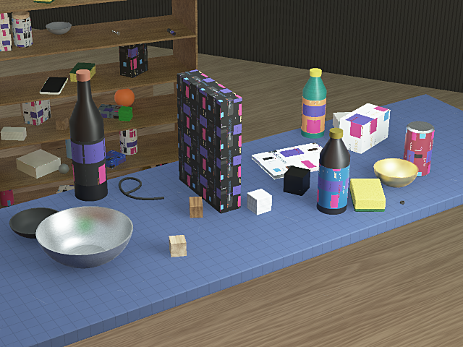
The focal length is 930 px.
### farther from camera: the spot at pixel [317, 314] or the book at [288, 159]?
spot at pixel [317, 314]

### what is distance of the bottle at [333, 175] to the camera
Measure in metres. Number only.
2.03

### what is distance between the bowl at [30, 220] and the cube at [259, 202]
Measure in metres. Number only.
0.50

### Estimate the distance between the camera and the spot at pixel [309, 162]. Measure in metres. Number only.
2.29

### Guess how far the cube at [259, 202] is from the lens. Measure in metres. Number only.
2.06

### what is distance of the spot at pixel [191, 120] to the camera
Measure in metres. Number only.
2.09

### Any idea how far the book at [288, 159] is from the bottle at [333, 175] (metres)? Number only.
0.29

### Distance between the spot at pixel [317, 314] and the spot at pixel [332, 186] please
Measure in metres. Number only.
1.11

